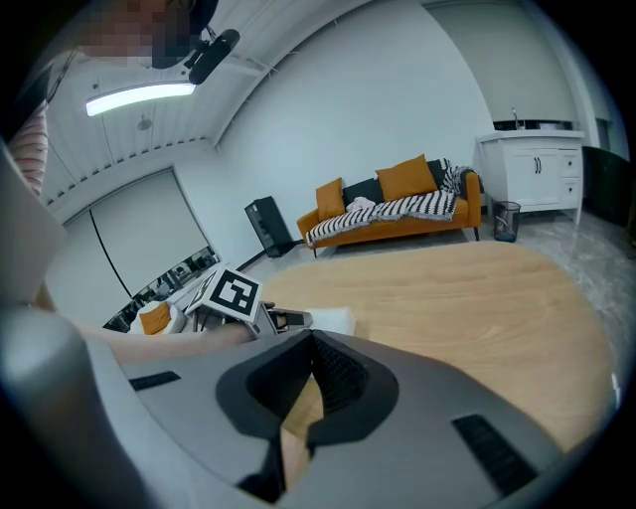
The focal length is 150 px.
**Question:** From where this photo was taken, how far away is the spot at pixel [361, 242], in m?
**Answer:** 1.740 metres

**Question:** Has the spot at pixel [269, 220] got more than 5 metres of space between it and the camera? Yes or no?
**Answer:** No

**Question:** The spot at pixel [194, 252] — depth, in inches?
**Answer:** 92.3 inches

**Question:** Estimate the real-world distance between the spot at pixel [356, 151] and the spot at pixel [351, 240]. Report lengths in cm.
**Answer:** 105.1 centimetres

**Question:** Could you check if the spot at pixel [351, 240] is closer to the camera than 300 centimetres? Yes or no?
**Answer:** Yes

